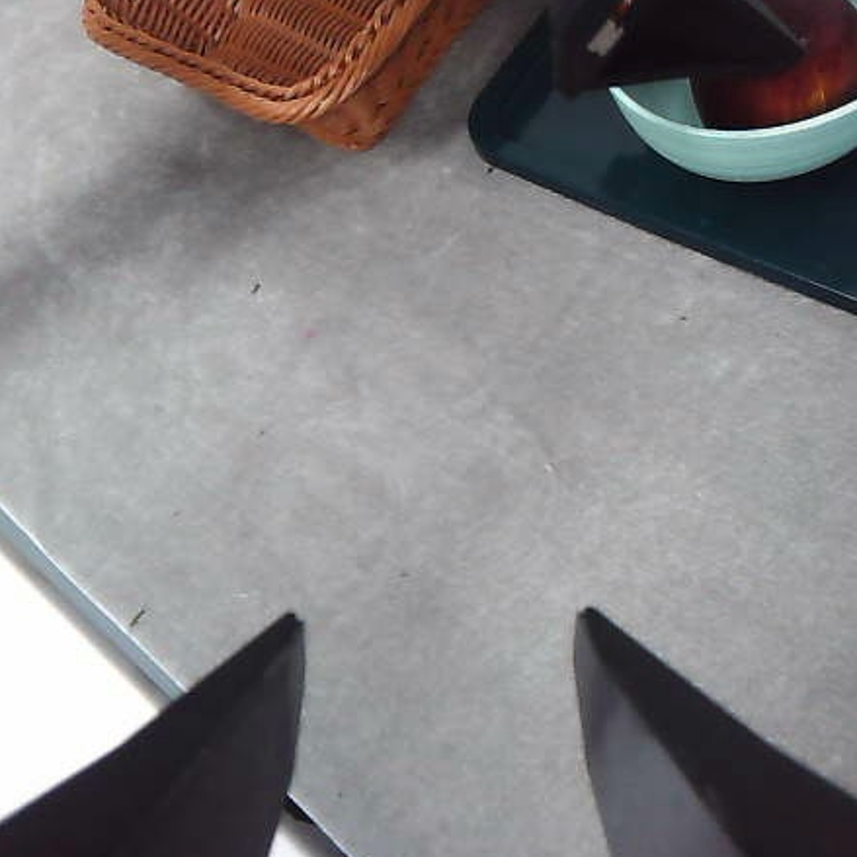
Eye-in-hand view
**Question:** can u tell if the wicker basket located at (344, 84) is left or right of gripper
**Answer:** It's left for the wicker basket located at (344, 84).

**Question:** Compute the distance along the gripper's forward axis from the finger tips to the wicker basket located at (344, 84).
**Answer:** Approx. 0.286 meters.

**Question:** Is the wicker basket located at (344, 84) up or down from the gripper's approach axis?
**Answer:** The gripper should go up.

